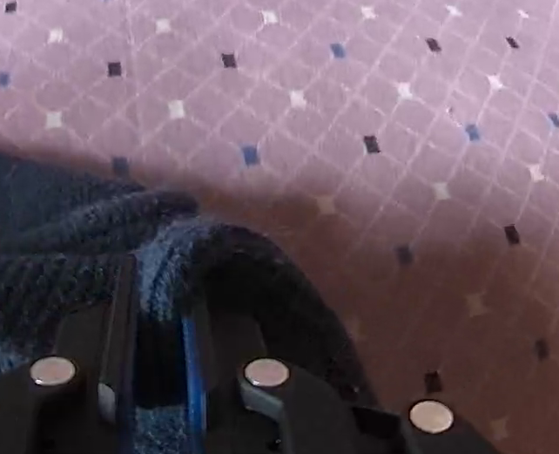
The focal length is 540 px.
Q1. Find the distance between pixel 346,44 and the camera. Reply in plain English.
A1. From the lens, pixel 346,44 is about 24.8 cm away.

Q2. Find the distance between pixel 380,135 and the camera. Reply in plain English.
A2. From the lens, pixel 380,135 is about 22.9 cm away.

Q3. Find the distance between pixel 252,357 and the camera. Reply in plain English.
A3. From the lens, pixel 252,357 is about 8.9 cm away.

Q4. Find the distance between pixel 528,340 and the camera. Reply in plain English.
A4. From the lens, pixel 528,340 is about 20.1 cm away.

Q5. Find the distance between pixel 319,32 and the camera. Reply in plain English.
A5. From the lens, pixel 319,32 is about 24.9 cm away.

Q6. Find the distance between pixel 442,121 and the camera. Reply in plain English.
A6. From the lens, pixel 442,121 is about 23.7 cm away.

